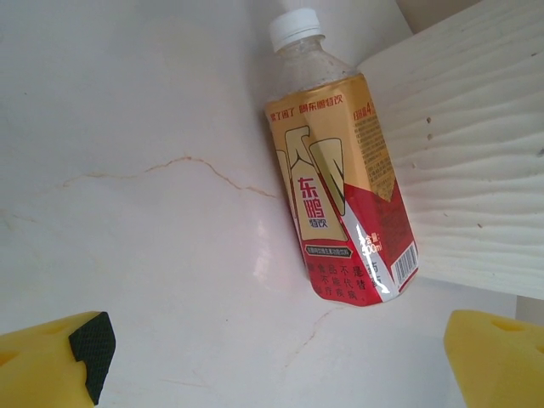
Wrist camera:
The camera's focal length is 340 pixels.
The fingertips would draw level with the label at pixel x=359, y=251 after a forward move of 0.094 m.
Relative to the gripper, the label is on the right.
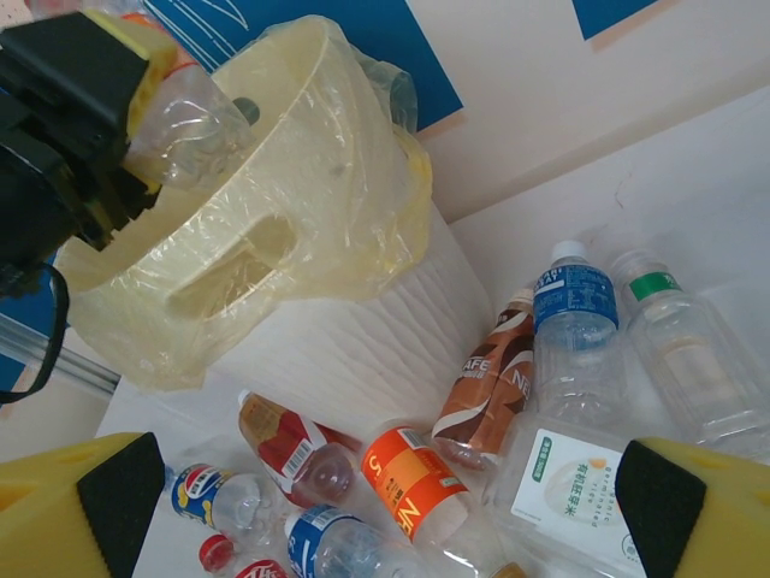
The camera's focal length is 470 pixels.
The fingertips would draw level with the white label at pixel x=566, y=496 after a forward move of 0.138 m.
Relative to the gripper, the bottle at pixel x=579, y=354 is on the right.
